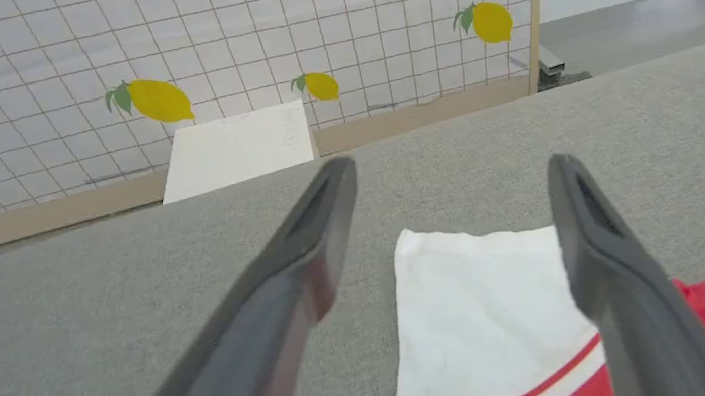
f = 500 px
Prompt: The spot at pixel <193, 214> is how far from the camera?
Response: 39.5 centimeters.

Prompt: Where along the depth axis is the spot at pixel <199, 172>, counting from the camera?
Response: 81.9 centimeters.

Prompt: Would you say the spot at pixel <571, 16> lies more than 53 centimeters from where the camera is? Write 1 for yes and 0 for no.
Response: 1

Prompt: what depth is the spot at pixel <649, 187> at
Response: 29.7 centimeters.

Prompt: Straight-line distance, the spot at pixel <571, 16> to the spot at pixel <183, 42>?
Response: 86.6 centimeters.

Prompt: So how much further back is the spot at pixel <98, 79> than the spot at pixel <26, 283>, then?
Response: 44.3 centimeters.

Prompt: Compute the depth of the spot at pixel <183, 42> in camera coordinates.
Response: 80.5 centimeters.

